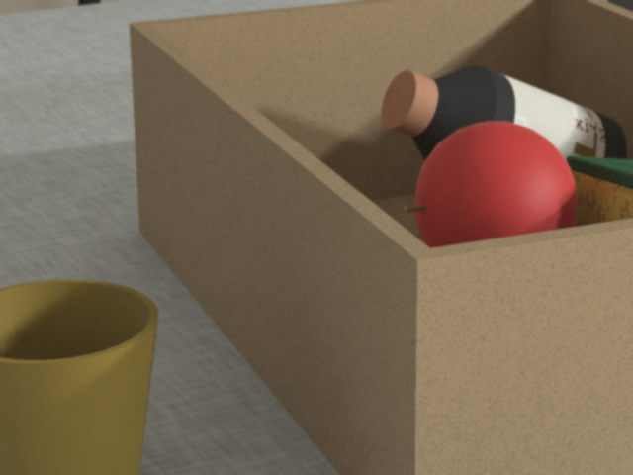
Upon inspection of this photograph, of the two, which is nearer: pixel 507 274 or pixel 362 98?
pixel 507 274

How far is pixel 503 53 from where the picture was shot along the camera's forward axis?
99.1 cm

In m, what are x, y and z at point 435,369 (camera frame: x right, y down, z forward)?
(0.042, 0.046, 0.596)

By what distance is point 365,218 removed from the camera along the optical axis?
0.62 m

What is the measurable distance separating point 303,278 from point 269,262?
0.141 ft

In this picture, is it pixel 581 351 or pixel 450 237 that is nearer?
pixel 581 351

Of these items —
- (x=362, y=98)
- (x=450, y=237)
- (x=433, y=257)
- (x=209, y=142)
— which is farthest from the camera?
(x=362, y=98)

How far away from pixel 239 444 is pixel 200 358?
0.09m

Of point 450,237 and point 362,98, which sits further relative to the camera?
point 362,98

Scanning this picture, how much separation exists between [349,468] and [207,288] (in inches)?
7.41

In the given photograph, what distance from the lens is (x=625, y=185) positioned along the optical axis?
0.71 meters

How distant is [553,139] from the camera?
843 mm

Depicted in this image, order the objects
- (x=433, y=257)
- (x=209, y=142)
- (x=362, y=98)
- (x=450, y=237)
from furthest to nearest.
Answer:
1. (x=362, y=98)
2. (x=209, y=142)
3. (x=450, y=237)
4. (x=433, y=257)

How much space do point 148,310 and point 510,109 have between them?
25.8 cm

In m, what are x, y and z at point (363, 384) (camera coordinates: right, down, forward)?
(0.018, 0.056, 0.646)

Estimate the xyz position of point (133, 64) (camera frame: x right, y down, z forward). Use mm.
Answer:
(-99, -93, 916)

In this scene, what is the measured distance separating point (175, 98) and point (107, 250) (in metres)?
0.12

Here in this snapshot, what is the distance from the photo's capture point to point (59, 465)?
24.63 inches

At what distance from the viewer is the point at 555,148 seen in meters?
0.72

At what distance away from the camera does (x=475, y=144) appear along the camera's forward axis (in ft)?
2.33

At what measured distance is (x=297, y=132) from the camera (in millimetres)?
959

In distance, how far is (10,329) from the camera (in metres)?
0.67

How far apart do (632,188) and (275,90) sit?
296 mm
